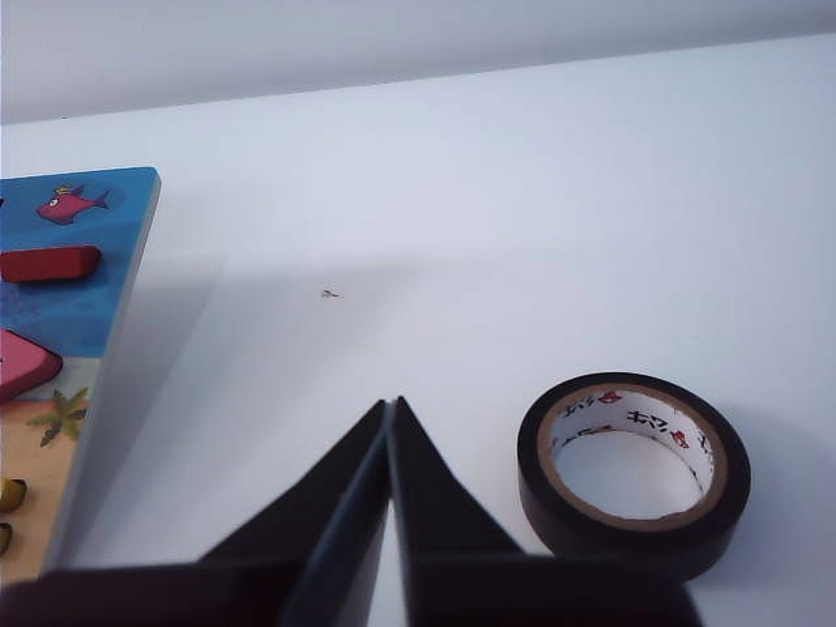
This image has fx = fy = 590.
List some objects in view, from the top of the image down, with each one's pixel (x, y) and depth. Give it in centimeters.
1. red wooden block: [76, 261]; 22.0 cm
2. red wooden block: [25, 365]; 19.7 cm
3. colorful wooden puzzle board: [43, 430]; 19.2 cm
4. black tape roll: [678, 546]; 14.7 cm

